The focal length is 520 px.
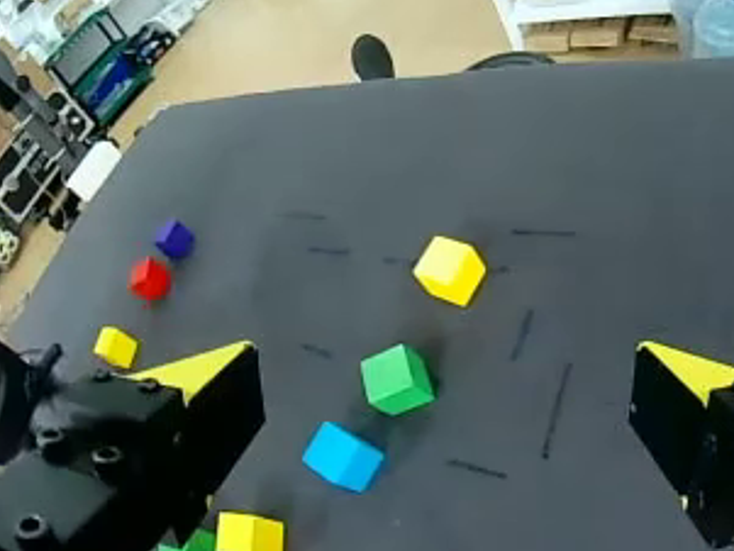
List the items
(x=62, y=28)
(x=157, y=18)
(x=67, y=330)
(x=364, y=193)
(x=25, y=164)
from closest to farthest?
(x=364, y=193), (x=67, y=330), (x=25, y=164), (x=62, y=28), (x=157, y=18)

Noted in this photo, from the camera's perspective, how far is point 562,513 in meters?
0.234

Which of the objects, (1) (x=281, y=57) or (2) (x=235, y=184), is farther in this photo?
(1) (x=281, y=57)

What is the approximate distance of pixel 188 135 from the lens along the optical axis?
717mm

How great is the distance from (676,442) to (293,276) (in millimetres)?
372

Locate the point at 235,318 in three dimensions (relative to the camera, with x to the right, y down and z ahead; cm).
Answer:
(-11.6, 4.0, 44.4)

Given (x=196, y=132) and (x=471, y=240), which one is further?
(x=196, y=132)

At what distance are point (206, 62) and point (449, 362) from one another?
357.3cm

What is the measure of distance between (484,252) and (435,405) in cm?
11.2

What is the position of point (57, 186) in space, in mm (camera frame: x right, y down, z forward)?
(-2210, -488, 3132)

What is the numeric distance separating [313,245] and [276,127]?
218 millimetres

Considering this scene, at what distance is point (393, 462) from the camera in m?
0.301

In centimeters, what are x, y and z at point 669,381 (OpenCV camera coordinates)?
(5.6, 2.3, 8.5)

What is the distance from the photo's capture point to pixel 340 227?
43.6 cm

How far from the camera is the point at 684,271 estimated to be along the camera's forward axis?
26.1 cm

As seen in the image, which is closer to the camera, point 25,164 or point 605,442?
point 605,442

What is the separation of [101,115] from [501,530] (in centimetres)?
435.1

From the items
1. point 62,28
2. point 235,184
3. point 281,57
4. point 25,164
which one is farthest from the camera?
point 62,28

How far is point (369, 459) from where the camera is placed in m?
0.296

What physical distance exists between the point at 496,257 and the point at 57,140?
2757 mm

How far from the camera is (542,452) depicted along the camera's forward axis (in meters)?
0.258

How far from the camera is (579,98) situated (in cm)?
37.4

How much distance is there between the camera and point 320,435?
0.301m
